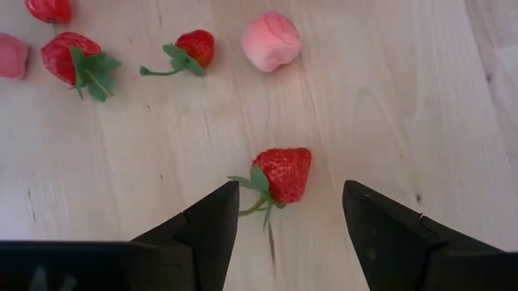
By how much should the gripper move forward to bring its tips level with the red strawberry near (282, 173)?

2.3 centimetres from the fingertips.

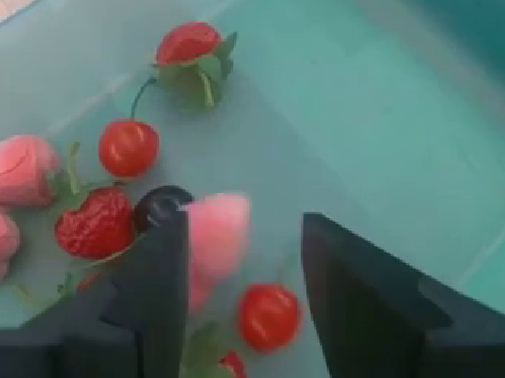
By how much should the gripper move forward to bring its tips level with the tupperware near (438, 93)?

13.7 centimetres from the fingertips.

